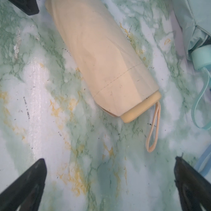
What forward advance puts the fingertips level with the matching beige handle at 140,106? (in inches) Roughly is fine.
~2 in
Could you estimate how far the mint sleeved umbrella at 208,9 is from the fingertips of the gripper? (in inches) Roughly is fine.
~8 in
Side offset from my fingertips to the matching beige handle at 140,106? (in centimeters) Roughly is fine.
3 cm to the right
